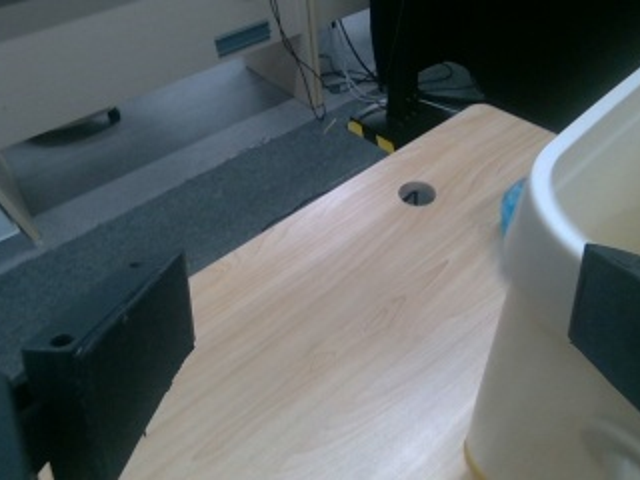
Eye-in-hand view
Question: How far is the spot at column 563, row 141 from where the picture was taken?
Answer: Around 0.5 ft

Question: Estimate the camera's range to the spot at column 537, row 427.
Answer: Around 0.7 ft

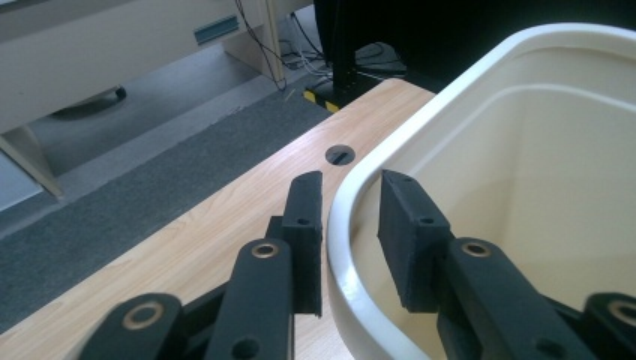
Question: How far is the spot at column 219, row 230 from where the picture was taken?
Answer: Around 1.5 ft

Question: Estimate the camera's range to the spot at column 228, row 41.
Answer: Around 6.2 ft

